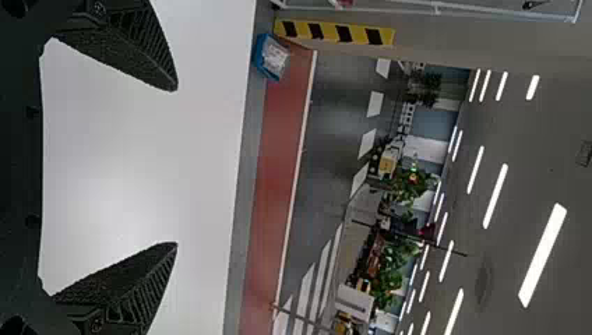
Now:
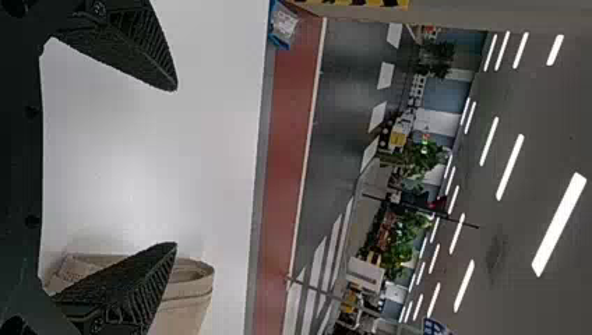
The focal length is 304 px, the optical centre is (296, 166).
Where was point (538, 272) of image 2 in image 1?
[524, 303]
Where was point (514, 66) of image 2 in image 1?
[497, 98]
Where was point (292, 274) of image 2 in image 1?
[279, 302]
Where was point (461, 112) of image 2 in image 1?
[449, 140]
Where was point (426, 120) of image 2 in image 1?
[415, 147]
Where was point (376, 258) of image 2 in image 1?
[365, 286]
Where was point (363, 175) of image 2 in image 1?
[353, 200]
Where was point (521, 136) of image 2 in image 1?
[505, 165]
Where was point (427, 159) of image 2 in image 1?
[416, 186]
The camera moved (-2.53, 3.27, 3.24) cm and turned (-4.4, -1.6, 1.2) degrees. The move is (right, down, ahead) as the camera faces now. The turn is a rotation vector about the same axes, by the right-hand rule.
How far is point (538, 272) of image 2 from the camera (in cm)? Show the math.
Match in image 1: (524, 303)
Lens distortion: small
Corrected for the turn = (524, 303) rotated by (4.4, 1.6, -1.2) degrees = (533, 274)
Disparity in x = 533 − 538 = -5 px, too small to triangulate
Estimated depth ≈ 344.7 cm
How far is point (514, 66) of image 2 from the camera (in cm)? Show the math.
Match in image 1: (497, 98)
Lens distortion: small
Corrected for the turn = (497, 98) rotated by (4.4, 1.6, -1.2) degrees = (512, 67)
Disparity in x = 512 − 514 = -2 px, too small to triangulate
Estimated depth ≈ 689.7 cm
